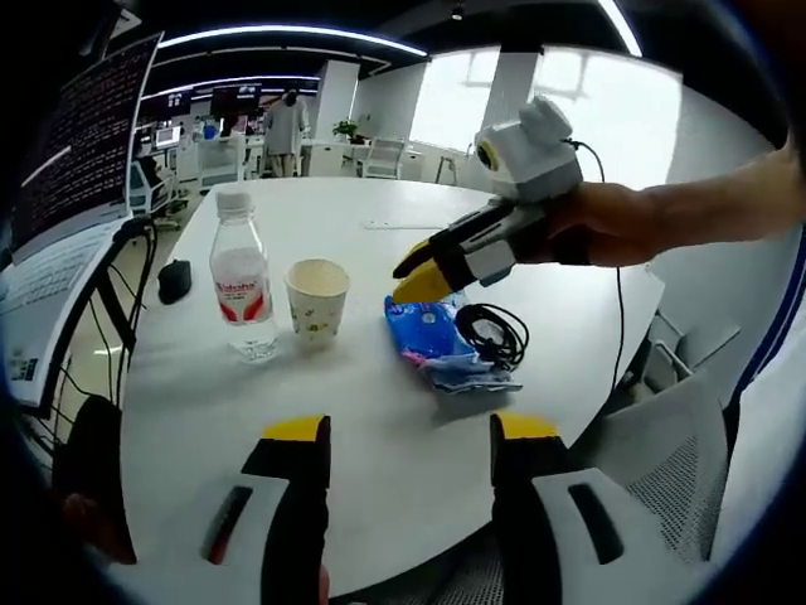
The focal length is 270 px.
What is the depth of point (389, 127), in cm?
466.8
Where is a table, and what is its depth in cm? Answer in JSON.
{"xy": [378, 416], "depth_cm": 23.4}
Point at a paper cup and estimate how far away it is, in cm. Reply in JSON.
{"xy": [316, 299], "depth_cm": 23.5}
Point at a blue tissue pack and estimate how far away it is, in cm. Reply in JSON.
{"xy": [426, 330], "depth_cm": 31.3}
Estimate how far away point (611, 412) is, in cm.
27.4
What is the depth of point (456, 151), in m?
3.499
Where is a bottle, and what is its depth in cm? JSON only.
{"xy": [242, 272], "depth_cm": 18.0}
